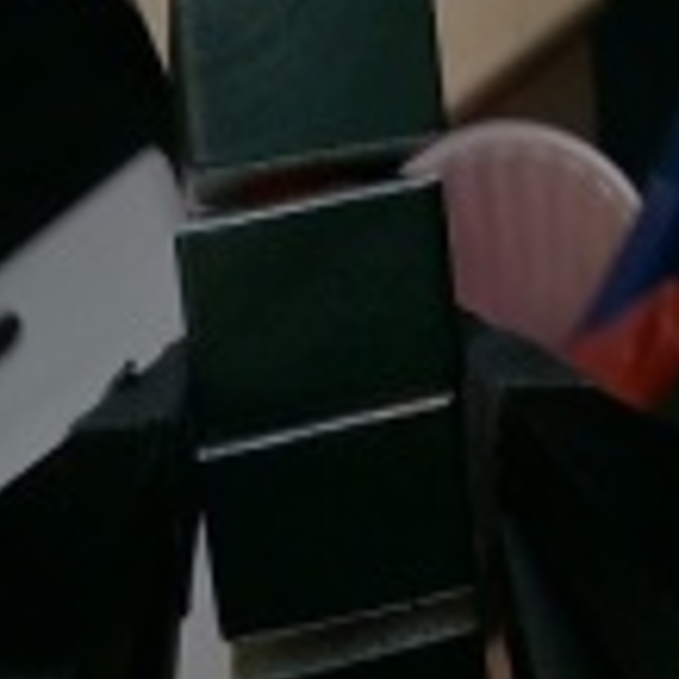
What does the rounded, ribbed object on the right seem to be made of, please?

Plastic, it seems.

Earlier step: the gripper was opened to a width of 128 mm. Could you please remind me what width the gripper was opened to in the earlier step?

128 mm.

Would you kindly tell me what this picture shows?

It shows a close, dimly lit view of dark green pieces lined up between two dark gripper jaws, with a few colourful objects around them.

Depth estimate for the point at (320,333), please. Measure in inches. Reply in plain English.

Measured from the camera, the point at (320,333) is 5.0 inches away.

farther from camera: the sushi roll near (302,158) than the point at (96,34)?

no

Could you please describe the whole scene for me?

A row of dark green, block-like pieces with pale edges runs down the middle of a dim, blurry view, with dark gripper jaws on either side. Behind them on the right are a rounded pink ribbed object and something blue and red. A flat white object lies on the left.

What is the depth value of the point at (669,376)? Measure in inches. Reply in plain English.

The depth at the point at (669,376) is 8.6 inches.

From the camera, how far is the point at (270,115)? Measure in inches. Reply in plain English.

From the viewpoint of this photo, the point at (270,115) is 5.0 inches away.

